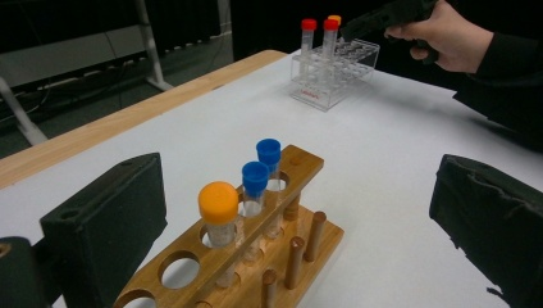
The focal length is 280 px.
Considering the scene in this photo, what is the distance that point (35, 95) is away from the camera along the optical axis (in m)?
1.68

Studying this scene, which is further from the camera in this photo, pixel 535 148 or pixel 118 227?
pixel 535 148

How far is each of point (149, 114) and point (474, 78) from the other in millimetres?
508

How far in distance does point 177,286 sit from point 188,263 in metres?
0.02

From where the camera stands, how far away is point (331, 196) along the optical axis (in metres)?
0.31

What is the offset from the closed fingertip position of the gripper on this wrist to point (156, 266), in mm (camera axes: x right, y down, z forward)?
(-74, 55, 42)

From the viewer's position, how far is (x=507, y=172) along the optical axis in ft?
1.15

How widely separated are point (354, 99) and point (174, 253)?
416mm

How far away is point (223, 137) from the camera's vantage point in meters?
0.40

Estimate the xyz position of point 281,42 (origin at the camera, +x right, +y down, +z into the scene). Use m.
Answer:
(0.045, -0.528, 1.316)

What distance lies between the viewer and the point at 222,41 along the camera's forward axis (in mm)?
2576

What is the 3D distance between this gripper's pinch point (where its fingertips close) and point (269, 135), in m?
0.29

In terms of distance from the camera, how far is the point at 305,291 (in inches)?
8.82

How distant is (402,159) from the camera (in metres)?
0.37

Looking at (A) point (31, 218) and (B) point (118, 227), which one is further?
(A) point (31, 218)

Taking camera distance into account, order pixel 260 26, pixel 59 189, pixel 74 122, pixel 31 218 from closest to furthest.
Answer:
1. pixel 31 218
2. pixel 59 189
3. pixel 260 26
4. pixel 74 122

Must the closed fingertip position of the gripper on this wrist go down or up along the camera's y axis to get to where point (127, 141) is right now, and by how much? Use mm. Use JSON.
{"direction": "up", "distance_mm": 25}

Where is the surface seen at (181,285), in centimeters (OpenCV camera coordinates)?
(-7.6, 11.0, 23.3)

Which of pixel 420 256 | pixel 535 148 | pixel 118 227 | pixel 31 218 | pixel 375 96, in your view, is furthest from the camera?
pixel 375 96

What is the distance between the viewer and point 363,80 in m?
0.55

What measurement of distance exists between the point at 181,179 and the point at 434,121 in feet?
1.29

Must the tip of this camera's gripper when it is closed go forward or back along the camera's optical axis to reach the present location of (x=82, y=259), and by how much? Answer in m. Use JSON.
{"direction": "back", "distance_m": 0.055}

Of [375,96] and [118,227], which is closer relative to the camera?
[118,227]

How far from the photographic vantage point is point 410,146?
15.25 inches

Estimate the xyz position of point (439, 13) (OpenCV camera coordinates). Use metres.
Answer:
(0.231, -0.193, 0.378)

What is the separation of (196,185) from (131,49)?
1668 millimetres

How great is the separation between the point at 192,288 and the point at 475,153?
1.326 feet
